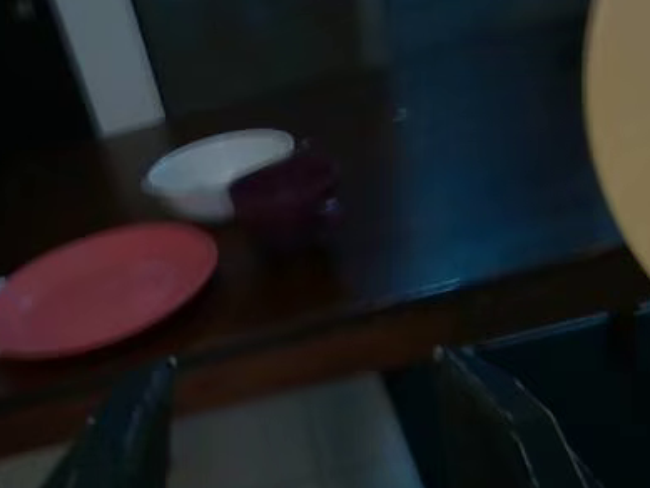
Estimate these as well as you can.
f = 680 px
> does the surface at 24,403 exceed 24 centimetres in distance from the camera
Yes
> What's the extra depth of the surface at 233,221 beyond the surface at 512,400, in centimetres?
The surface at 233,221 sits 63.3 centimetres further back.
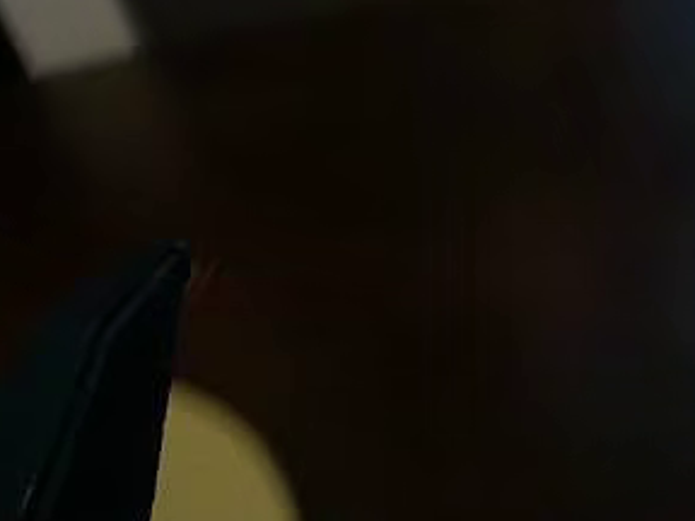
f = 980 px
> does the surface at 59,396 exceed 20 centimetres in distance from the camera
No
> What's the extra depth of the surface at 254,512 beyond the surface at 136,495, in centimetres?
The surface at 254,512 sits 16.0 centimetres further back.
